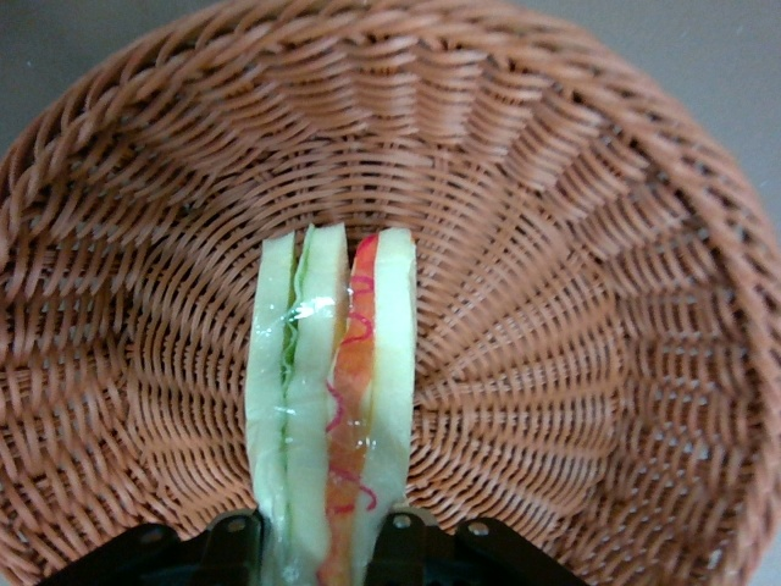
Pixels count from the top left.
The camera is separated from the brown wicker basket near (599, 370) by 19.4cm.
